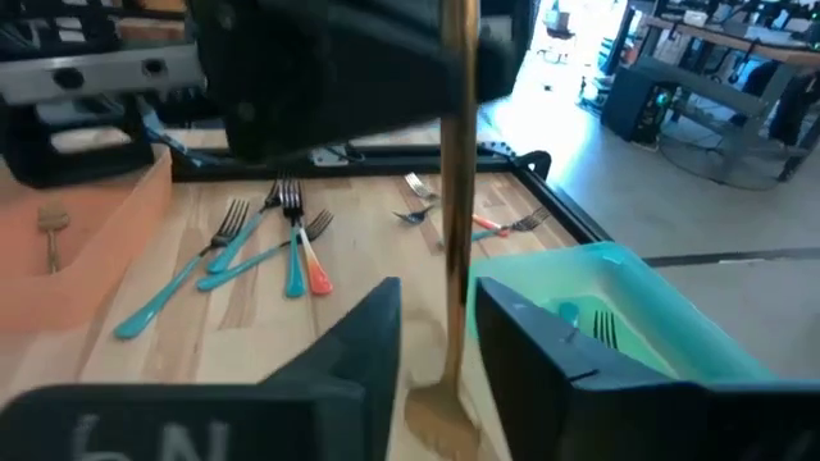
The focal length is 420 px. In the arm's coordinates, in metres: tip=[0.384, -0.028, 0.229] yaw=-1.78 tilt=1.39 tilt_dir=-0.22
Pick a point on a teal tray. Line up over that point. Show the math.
Teal tray: at (591, 275)
Where the gripper would land: (448, 297)
Offset right in the image: about 0.205 m
Offset up in the image: about 0.277 m
Image right, in the arm's axes = (cos(yaw), sin(yaw)) = (cos(-1.78), sin(-1.78)) = (-0.208, -0.978)
Image up, in the arm's axes = (-sin(yaw), cos(yaw)) = (0.978, -0.208)
Move = offset right * image right + offset up * image up = 0.205 * (-0.208, -0.978) + 0.277 * (0.978, -0.208) = (0.228, -0.258) m
Goal = tip + move = (0.384, -0.028) + (0.228, -0.258) = (0.612, -0.286) m
Length of the move = sqrt(0.228^2 + (-0.258)^2) = 0.344 m
Lined up before moving (within 0.02 m)? 0.344 >= 0.02, so no
